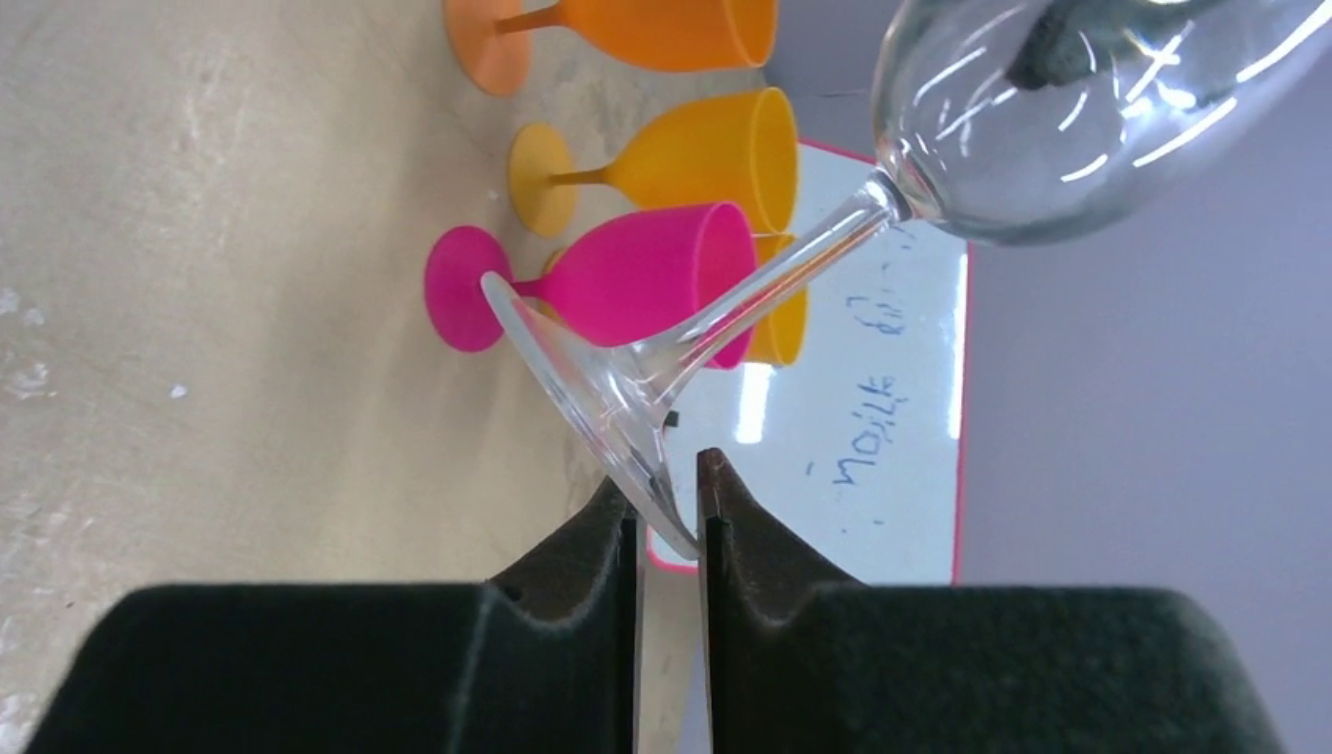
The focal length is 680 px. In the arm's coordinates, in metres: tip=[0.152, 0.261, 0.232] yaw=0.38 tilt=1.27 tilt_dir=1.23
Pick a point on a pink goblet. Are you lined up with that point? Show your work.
Pink goblet: at (658, 259)
Where the gripper would land, going straight down: (113, 405)
Error right in the picture ~ 0.146 m
Error up in the picture ~ 0.057 m
Picture right, in the arm's axes = (cos(yaw), sin(yaw)) = (cos(0.38), sin(0.38)) = (0.929, 0.371)
Picture up, in the arm's axes = (-sin(yaw), cos(yaw)) = (-0.371, 0.929)
Move = error right * picture right + error up * picture up = 0.146 * (0.929, 0.371) + 0.057 * (-0.371, 0.929) = (0.114, 0.107) m
Goal = tip + move = (0.152, 0.261) + (0.114, 0.107) = (0.266, 0.368) m
Length of the move = sqrt(0.114**2 + 0.107**2) = 0.156 m
Lined up (within 0.02 m)? 0.156 >= 0.02, so no
